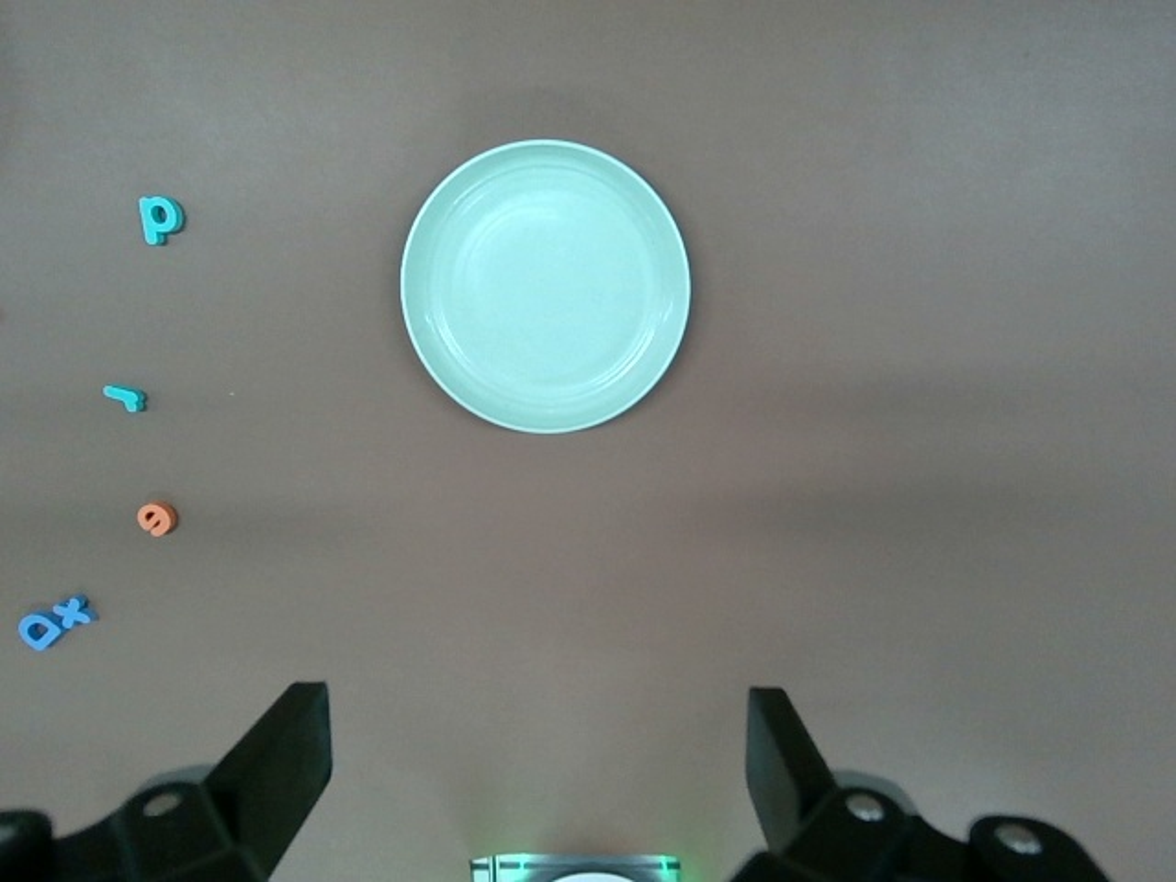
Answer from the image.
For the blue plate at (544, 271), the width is 0.197 m.
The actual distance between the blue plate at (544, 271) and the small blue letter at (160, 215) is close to 0.273 m.
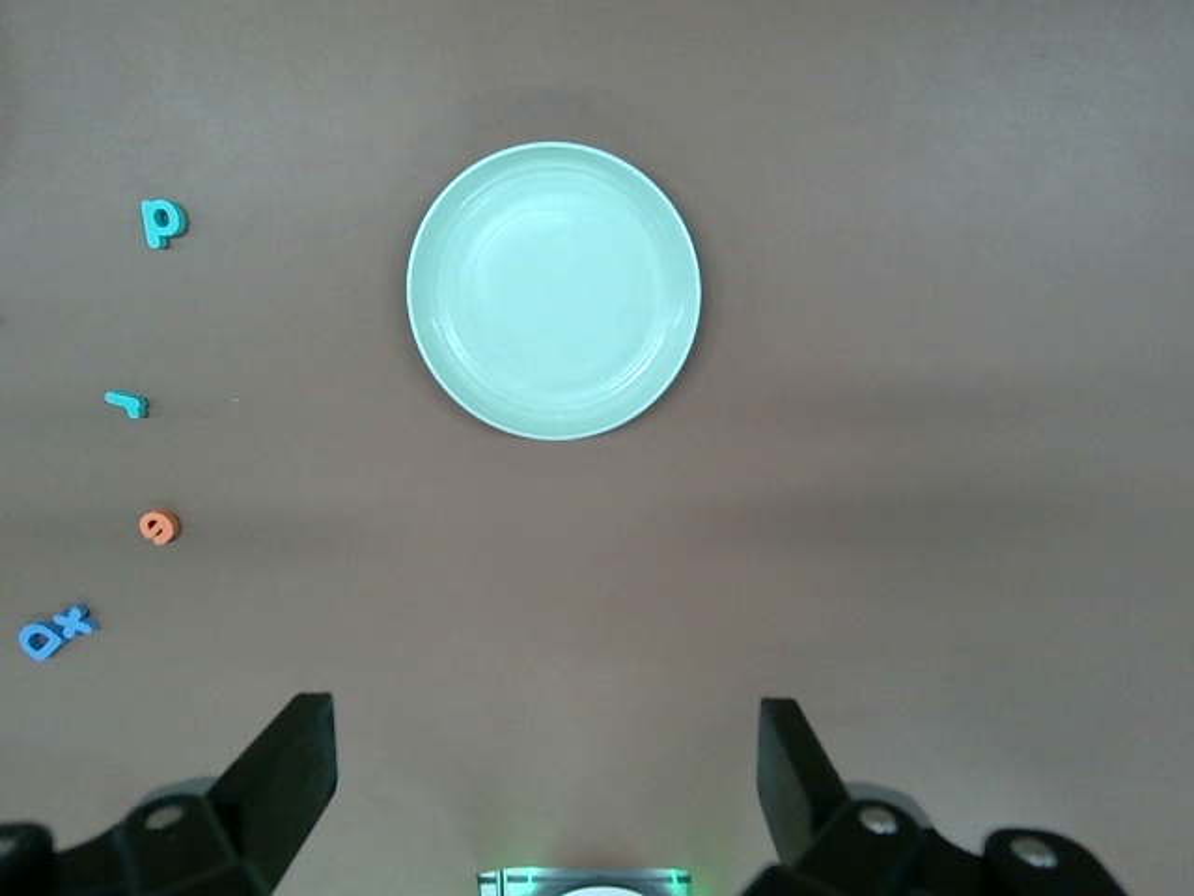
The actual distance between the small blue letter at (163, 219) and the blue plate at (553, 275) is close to 0.273 m.
